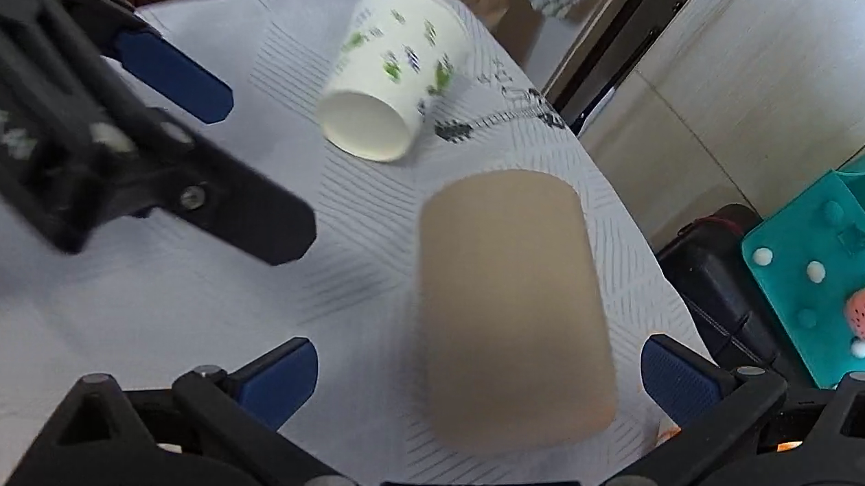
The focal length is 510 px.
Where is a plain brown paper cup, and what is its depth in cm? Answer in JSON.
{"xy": [520, 362], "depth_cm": 17.7}
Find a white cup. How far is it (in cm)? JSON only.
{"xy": [405, 46], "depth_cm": 24.7}
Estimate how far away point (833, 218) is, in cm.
49.8
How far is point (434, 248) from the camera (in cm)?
21.4
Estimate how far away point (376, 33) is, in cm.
24.7
